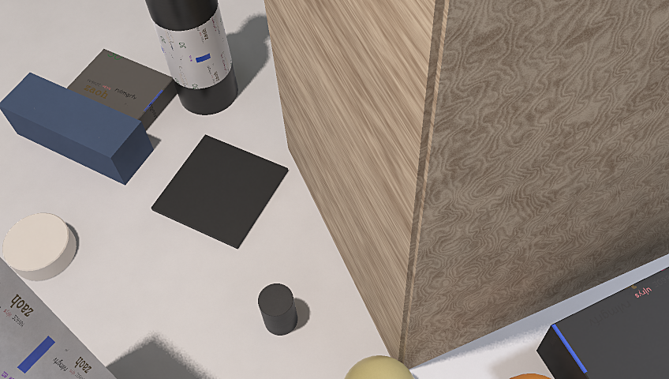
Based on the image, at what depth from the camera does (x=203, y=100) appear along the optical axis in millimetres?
686

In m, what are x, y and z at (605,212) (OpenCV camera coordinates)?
(0.175, 0.015, 0.459)

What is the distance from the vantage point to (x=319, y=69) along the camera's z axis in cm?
43.3

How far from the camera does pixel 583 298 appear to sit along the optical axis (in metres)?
0.585

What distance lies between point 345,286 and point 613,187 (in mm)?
247

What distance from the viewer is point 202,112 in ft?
2.301

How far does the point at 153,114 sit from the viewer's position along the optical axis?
696 mm

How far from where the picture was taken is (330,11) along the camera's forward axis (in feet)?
1.194

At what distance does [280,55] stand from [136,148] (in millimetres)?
194

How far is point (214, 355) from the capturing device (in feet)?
1.875

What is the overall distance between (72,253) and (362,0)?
1.370 ft

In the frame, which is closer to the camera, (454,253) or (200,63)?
(454,253)

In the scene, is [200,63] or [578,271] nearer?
[578,271]

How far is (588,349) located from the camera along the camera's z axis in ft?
1.656

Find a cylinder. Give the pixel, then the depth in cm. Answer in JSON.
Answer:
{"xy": [39, 246], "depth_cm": 60.8}

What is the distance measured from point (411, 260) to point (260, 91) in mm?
367

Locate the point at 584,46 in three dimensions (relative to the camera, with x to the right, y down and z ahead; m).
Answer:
(0.103, -0.059, 0.291)

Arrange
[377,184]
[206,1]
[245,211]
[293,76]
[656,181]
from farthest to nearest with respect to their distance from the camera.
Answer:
1. [245,211]
2. [206,1]
3. [293,76]
4. [656,181]
5. [377,184]

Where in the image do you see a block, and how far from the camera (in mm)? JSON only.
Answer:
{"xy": [77, 127], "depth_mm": 646}
